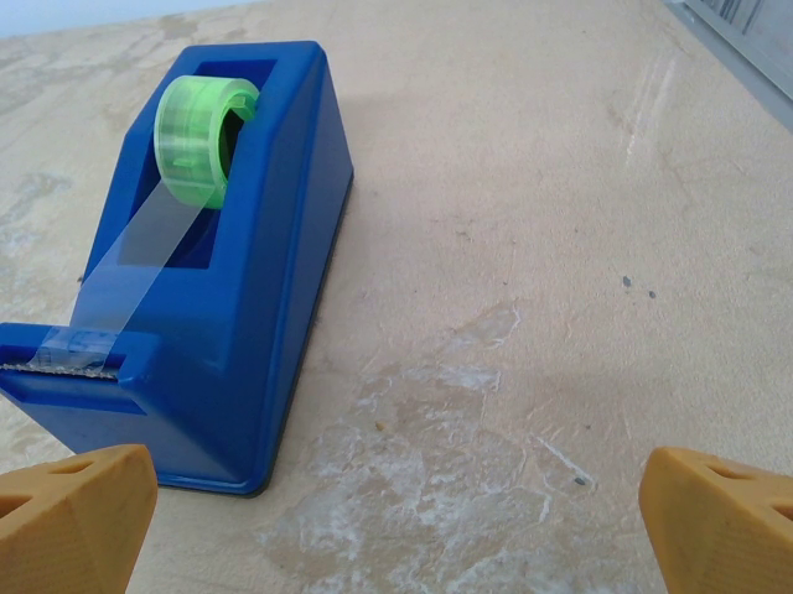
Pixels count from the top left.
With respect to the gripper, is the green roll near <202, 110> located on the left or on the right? left
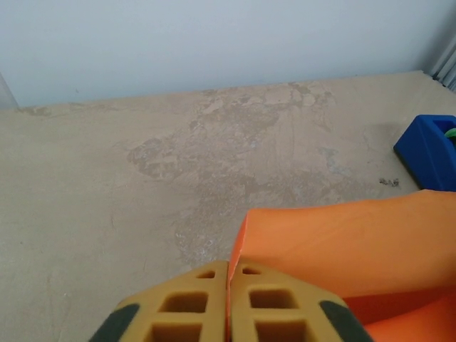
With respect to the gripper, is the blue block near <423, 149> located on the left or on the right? right
